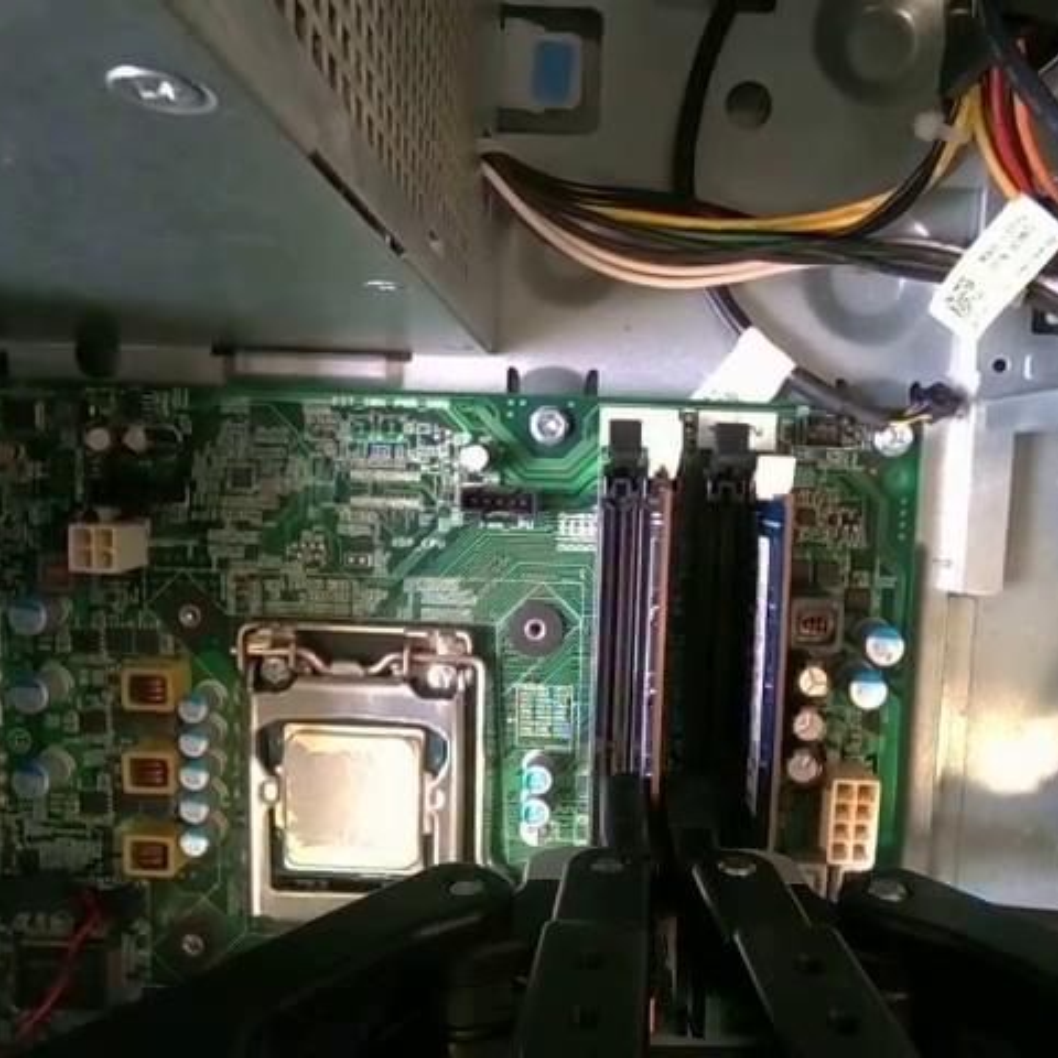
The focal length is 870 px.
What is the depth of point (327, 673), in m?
0.186
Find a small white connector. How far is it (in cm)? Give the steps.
Position in the image: (849, 814)
Edges: (822, 817), (879, 820)
Apparent size = sqrt((879 - 822)^2 + (820 - 817)^2) = 57 px
True size ≈ 1.2 cm
Distance from the camera = focal length * true size / apparent size = 870 * 1.2 / 57 = 18.3 cm
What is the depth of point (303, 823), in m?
0.187
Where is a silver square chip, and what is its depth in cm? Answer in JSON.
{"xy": [349, 801], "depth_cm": 18.7}
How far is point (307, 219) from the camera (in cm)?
8.5
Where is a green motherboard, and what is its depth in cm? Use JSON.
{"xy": [428, 532], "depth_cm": 18.6}
